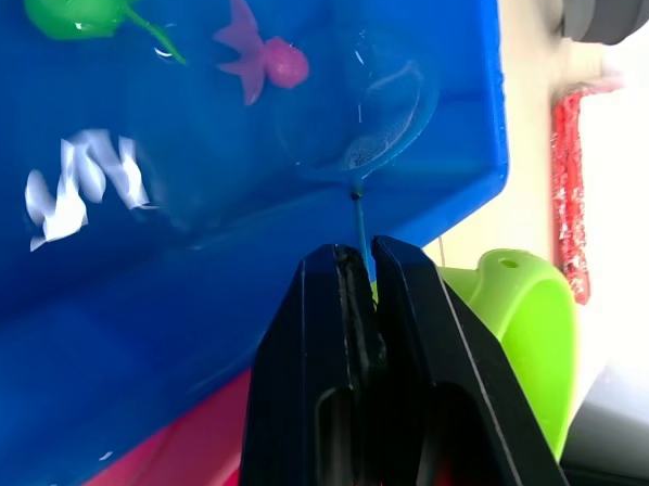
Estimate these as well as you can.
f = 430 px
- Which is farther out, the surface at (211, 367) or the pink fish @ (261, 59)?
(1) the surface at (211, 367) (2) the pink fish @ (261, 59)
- 2
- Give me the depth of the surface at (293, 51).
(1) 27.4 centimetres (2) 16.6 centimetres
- 2
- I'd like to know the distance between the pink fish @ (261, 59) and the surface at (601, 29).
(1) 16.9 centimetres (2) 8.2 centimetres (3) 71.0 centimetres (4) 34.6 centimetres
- 4
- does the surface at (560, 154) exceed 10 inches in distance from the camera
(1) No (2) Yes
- 2
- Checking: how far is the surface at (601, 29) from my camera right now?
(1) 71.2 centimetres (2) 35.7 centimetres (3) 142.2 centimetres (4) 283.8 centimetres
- 2
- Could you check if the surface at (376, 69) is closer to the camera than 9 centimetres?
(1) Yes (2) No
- 2
